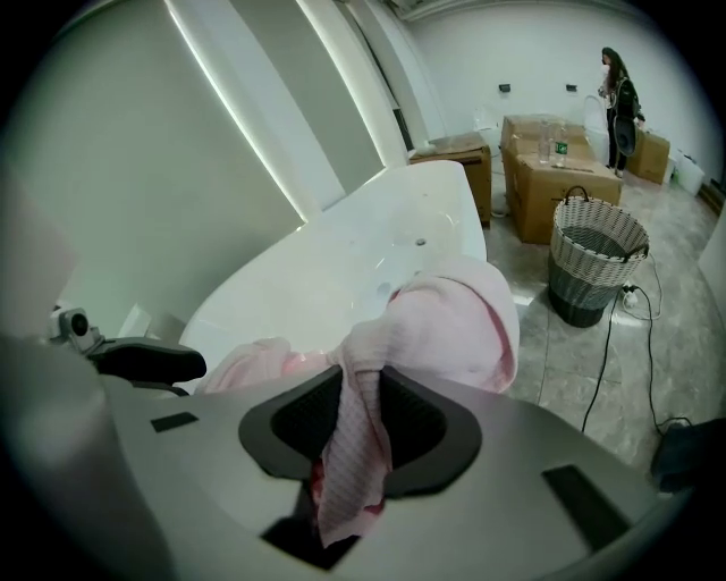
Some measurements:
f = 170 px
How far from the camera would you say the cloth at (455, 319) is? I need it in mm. 111 mm
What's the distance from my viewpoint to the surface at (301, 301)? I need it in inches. 26.4 in
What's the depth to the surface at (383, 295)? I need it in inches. 32.6 in
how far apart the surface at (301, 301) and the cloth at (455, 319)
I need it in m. 0.647 m
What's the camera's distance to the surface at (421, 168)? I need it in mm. 853 mm
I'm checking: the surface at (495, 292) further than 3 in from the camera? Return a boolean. true
